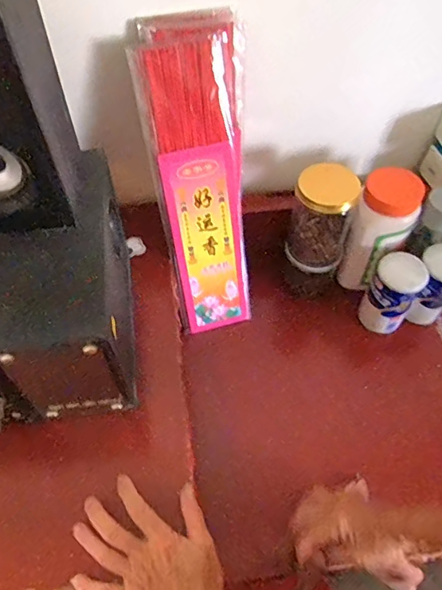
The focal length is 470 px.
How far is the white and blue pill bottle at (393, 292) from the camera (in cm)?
68.6
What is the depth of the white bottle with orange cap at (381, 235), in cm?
68.6
